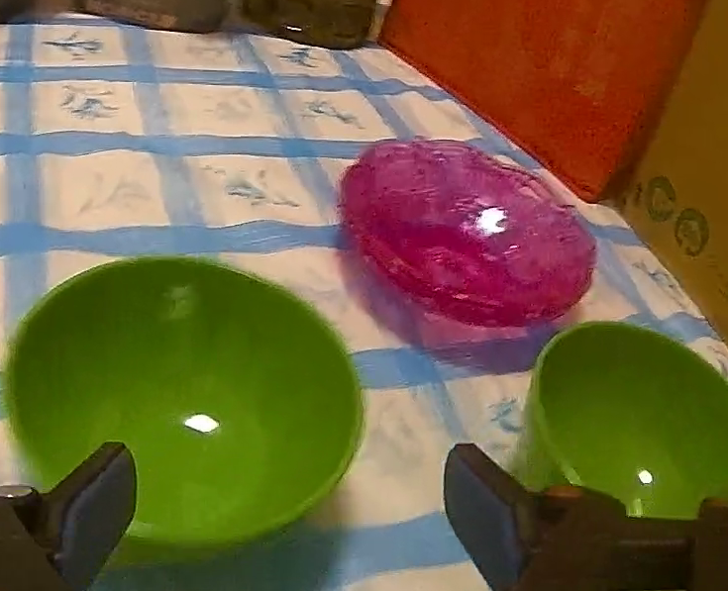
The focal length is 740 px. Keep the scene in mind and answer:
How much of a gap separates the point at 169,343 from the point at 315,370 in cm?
7.3

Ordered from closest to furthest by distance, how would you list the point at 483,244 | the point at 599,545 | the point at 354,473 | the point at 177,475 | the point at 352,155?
the point at 599,545, the point at 177,475, the point at 354,473, the point at 483,244, the point at 352,155

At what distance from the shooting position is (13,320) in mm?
374

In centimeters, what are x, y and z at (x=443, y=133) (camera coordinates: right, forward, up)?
(7.5, 67.5, 15.0)

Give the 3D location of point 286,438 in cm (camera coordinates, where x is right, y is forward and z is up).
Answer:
(-3.5, 33.5, -6.6)

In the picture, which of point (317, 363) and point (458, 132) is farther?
point (458, 132)

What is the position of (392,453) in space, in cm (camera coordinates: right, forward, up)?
(1.6, 38.6, -8.4)

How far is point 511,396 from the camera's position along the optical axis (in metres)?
0.444

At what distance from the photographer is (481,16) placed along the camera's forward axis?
69.5 centimetres

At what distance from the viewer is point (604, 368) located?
401 mm

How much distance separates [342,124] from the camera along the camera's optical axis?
0.639 metres

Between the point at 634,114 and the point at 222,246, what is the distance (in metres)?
0.385

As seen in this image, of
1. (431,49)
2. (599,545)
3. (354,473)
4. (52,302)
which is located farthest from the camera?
(431,49)

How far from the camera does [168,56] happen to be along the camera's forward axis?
649 mm

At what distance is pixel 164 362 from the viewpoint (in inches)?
13.65

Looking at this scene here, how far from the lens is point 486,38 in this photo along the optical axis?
0.700 metres

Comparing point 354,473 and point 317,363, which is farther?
point 354,473

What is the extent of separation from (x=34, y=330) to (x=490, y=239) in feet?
1.126

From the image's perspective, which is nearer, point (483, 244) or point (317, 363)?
point (317, 363)

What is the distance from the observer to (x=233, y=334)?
349 millimetres

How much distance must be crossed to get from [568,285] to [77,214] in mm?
325

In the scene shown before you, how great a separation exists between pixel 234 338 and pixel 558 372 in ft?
0.555
